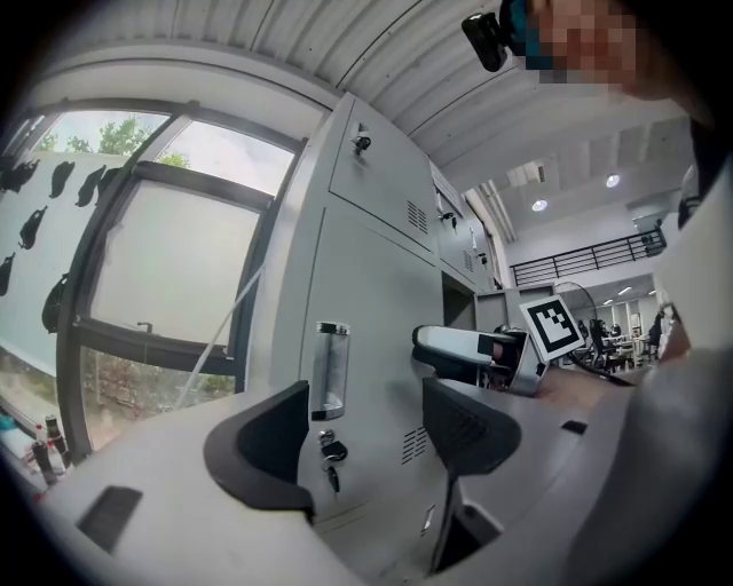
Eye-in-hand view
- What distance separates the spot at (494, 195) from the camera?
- 3715 mm
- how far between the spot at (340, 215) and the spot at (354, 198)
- 49 mm
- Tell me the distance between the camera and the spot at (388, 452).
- 201 mm
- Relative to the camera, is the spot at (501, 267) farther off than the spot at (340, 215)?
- yes
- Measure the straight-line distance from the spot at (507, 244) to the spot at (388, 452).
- 7549 mm
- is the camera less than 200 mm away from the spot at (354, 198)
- no
